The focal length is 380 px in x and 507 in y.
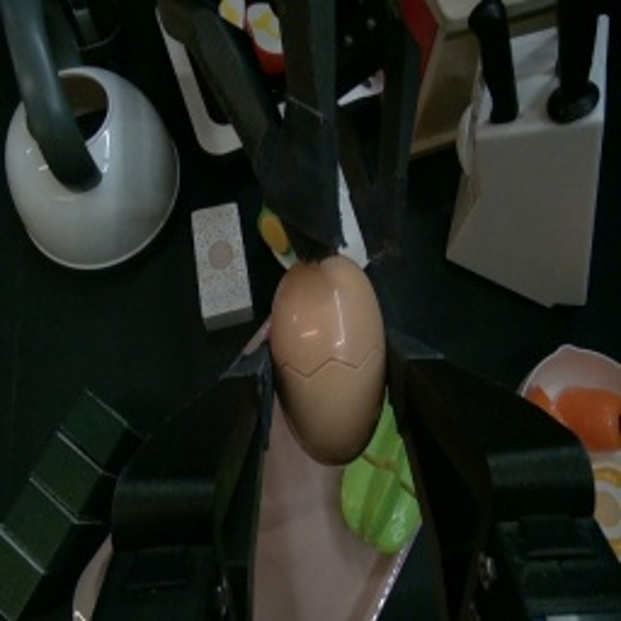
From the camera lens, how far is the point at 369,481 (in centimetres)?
22.8

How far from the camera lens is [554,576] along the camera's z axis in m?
0.066

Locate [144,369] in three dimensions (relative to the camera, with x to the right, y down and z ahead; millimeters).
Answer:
(-122, 33, 274)

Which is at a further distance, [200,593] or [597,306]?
[597,306]

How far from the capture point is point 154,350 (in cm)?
27.9

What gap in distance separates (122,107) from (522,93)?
262 mm

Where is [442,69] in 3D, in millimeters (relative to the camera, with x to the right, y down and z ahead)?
(98, -135, 285)

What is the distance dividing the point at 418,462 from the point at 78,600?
0.219 meters

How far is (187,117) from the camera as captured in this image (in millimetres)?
344

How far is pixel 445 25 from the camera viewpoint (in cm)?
25.3

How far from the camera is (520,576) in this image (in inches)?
2.60

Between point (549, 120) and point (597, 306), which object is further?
point (597, 306)

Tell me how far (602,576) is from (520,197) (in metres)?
0.214

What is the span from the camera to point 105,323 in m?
0.283

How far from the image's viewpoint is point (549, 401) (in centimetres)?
26.0

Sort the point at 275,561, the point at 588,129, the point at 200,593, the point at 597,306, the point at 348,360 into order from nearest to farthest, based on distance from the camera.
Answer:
the point at 200,593 < the point at 348,360 < the point at 588,129 < the point at 275,561 < the point at 597,306

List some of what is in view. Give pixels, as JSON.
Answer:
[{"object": "egg", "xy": [323, 343]}]

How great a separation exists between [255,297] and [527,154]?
7.68 inches
